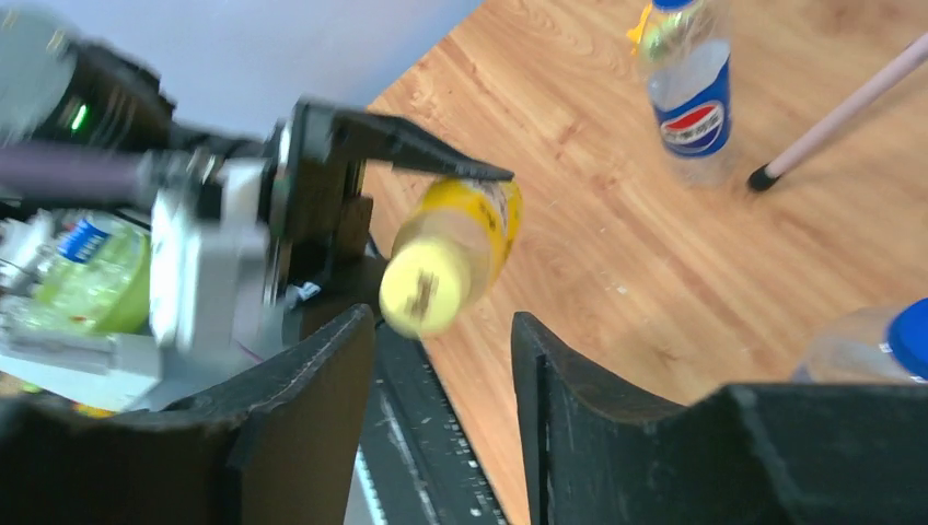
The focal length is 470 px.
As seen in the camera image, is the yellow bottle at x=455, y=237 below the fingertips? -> no
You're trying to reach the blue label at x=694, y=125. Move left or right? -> right
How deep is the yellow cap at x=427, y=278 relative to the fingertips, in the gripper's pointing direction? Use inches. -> 0.6 in
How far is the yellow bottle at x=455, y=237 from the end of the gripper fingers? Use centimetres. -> 4.0 cm
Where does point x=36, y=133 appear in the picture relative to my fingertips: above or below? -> above
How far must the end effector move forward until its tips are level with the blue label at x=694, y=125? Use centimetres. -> 23.8 cm
